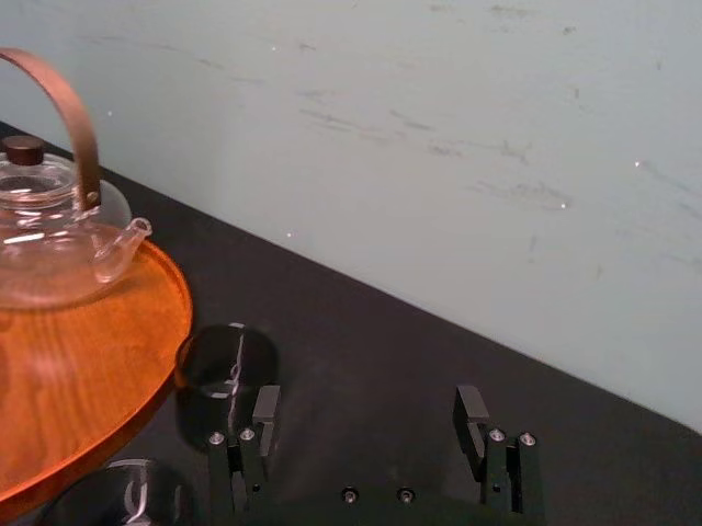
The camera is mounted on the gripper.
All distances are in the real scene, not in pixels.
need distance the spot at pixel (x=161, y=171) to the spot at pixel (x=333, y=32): 11.9 in
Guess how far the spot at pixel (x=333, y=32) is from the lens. 15.6 in
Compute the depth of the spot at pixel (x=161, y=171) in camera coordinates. 22.2 in
